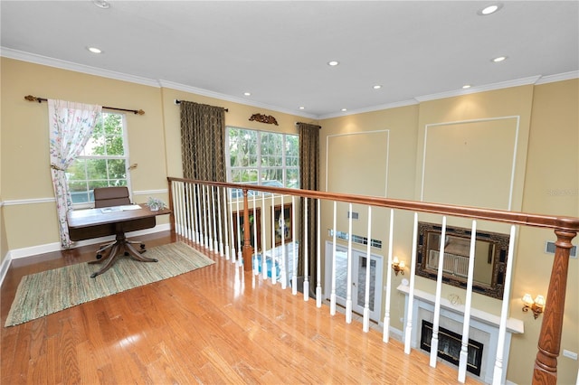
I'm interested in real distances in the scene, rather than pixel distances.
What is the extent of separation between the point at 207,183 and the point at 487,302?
16.9 ft

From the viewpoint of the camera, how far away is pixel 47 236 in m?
3.18

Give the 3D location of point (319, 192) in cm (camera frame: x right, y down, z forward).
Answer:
(23, 0, 182)

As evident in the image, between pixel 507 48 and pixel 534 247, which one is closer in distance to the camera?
pixel 507 48

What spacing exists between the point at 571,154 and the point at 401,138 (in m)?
2.53

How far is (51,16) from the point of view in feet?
7.14

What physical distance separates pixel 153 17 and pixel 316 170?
5.18 metres

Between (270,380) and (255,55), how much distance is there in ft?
10.5

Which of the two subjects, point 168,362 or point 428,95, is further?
point 428,95

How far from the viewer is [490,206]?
4.21 m

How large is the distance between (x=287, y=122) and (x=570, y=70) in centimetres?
487

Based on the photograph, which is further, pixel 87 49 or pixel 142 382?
pixel 87 49

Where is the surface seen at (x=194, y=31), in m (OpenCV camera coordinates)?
(-0.95, -1.62, 2.42)

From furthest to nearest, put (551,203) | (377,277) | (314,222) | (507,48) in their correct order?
(314,222) → (377,277) → (551,203) → (507,48)

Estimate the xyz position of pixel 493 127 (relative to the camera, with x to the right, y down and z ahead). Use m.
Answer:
(3.47, -1.10, 4.10)

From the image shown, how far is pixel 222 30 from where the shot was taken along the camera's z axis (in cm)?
240

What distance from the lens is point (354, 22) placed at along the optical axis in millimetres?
2271

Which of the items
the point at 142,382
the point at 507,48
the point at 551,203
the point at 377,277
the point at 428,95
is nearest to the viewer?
the point at 142,382

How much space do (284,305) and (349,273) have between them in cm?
61

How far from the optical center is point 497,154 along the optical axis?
161 inches

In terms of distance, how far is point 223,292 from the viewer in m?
2.22

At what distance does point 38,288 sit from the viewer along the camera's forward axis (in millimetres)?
2252

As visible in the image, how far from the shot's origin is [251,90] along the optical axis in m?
4.43
